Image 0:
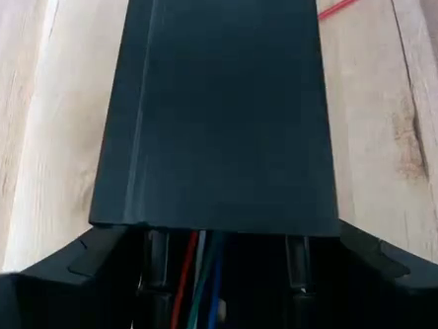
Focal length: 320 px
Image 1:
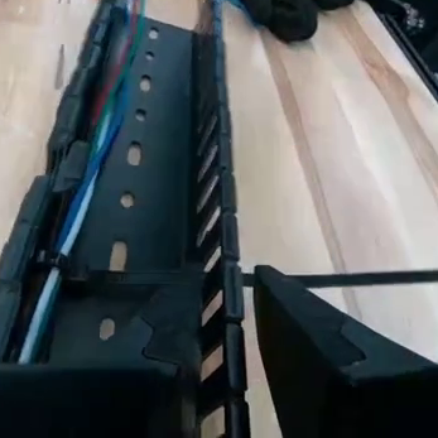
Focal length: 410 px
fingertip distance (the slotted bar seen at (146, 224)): 4.2 cm
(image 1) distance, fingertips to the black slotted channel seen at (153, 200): 4.9 cm
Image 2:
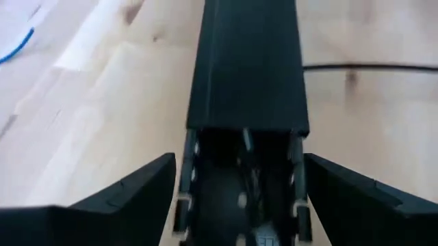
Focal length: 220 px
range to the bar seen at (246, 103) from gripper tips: 3.2 cm
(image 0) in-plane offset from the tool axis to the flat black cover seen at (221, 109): left by 0.3 cm, up by 4.0 cm
